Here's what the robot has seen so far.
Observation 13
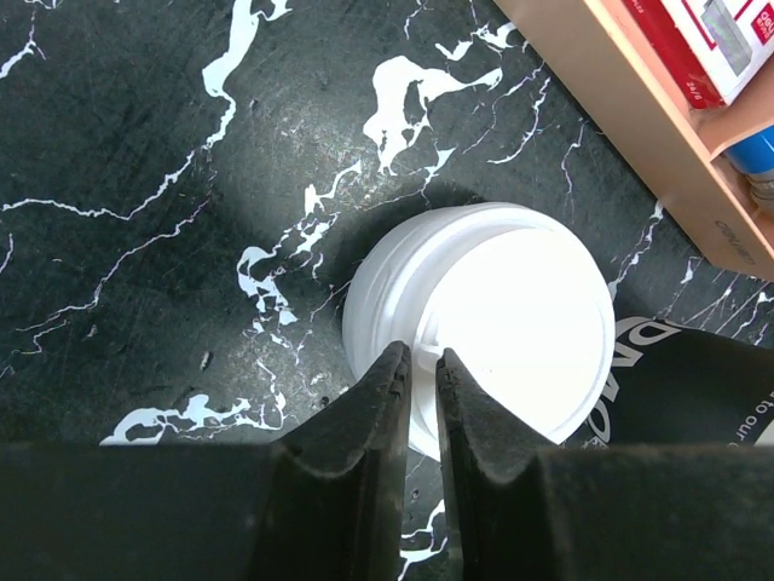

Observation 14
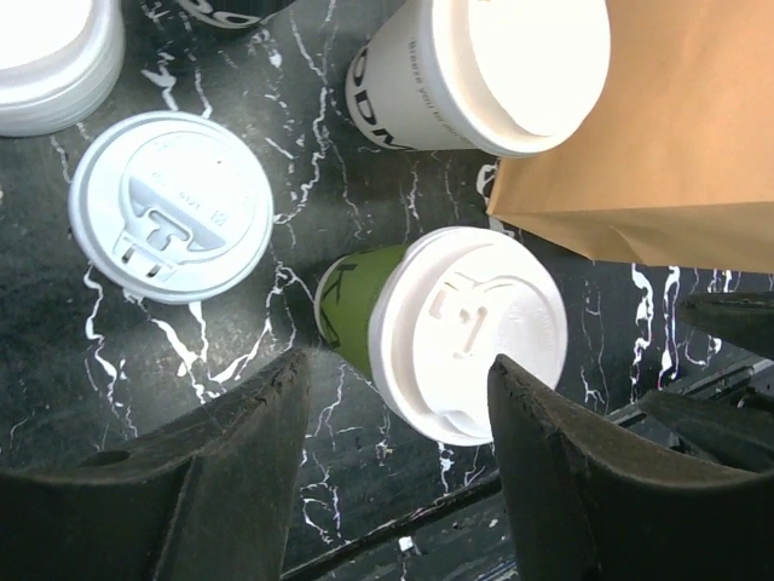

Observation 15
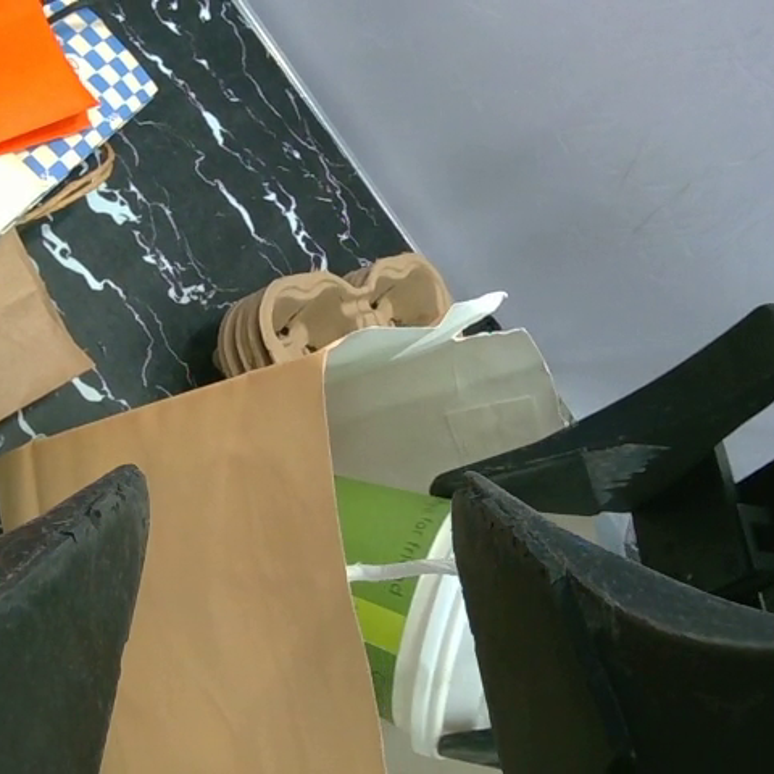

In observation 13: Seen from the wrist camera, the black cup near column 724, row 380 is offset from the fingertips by 0.104 meters right.
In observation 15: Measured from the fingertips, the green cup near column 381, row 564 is 0.080 meters away.
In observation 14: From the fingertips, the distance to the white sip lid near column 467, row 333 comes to 0.057 meters.
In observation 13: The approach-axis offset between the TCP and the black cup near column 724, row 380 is 0.010 meters.
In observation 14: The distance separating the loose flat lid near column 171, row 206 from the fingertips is 0.148 meters.
